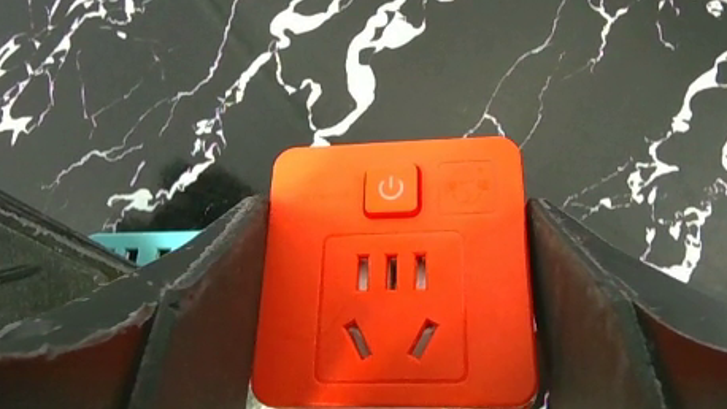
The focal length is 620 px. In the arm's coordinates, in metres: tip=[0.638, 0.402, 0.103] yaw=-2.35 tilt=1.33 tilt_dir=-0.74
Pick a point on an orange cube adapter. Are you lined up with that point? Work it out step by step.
Orange cube adapter: pixel (399, 313)
Going straight down, the gripper lands at: (395, 214)
Gap right in the picture ≈ 0.003 m
Gap up in the picture ≈ -0.025 m
Picture right, in the arm's axes = (cos(yaw), sin(yaw)) = (cos(-2.35), sin(-2.35)) = (-0.703, -0.711)
Picture up, in the arm's axes = (-sin(yaw), cos(yaw)) = (0.711, -0.703)
Move = gap right × picture right + gap up × picture up = 0.003 × (-0.703, -0.711) + (-0.025) × (0.711, -0.703) = (-0.020, 0.015) m
New position = tip + move = (0.638, 0.402) + (-0.020, 0.015) = (0.618, 0.417) m
Distance to move = √((-0.020)² + 0.015²) = 0.025 m
Lined up (within 0.02 m)? 0.025 ≥ 0.02, so no
